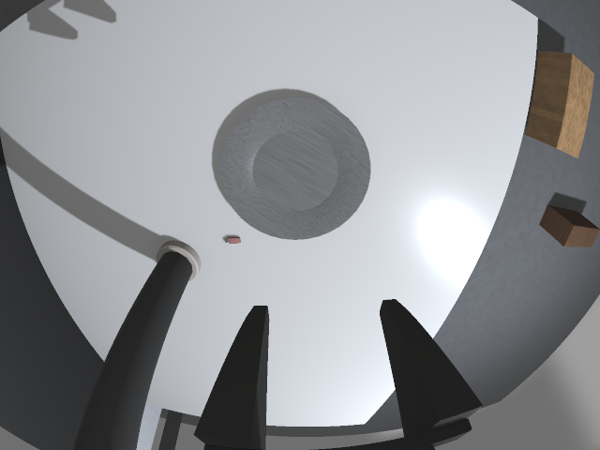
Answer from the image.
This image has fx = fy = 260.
Comparing the plate at column 295, row 169 with the plug at column 232, row 240, the nearer to the camera is the plate.
The point at column 463, row 265 appears at a camera distance of 491mm.
The plug at column 232, row 240 and the plate at column 295, row 169 are 167mm apart.
Out of the point at column 49, row 357 and the point at column 216, row 146, closest to the camera is the point at column 216, row 146.
Along the camera's viewing axis, the point at column 397, row 269 is 490mm out.
By my estimate, the point at column 428, row 177 is 393mm from the camera.
